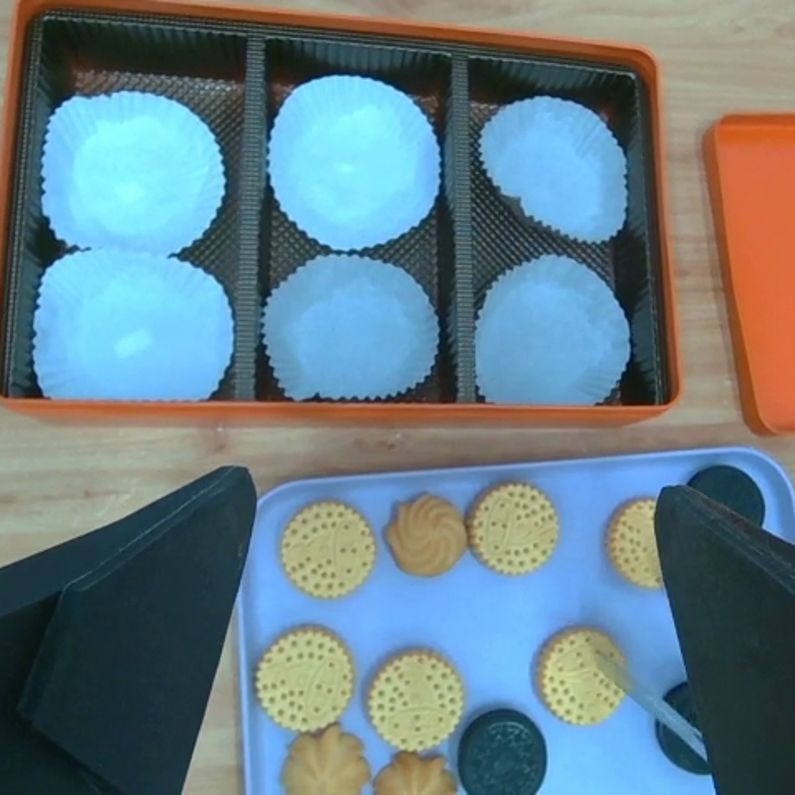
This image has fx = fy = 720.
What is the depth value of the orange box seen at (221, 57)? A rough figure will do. Around 37 cm
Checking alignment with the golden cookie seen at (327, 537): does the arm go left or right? Left
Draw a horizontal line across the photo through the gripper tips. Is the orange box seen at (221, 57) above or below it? Above
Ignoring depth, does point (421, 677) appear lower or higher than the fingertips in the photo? Lower
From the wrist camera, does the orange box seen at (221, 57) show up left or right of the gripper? Left
